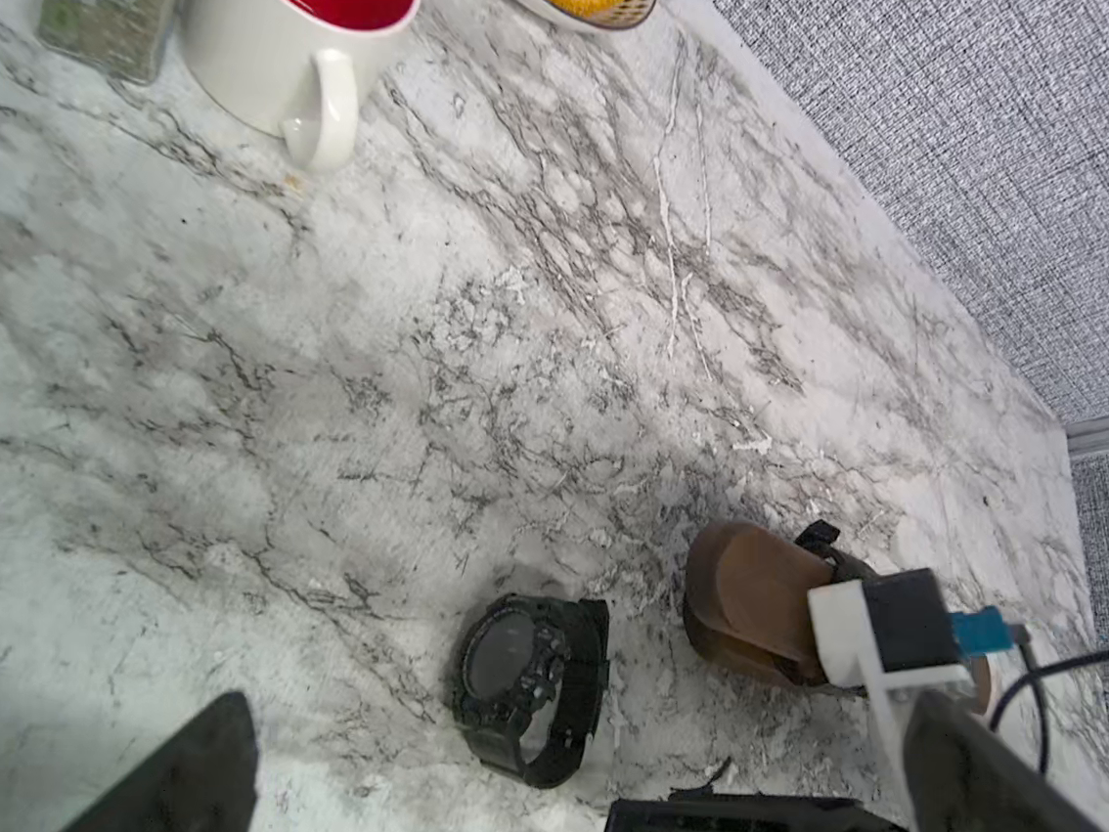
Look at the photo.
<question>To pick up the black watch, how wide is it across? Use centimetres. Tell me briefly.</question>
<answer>About 6.7 cm, judging by the image.</answer>
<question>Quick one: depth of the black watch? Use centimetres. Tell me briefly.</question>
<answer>About 26.4 cm from the camera.</answer>
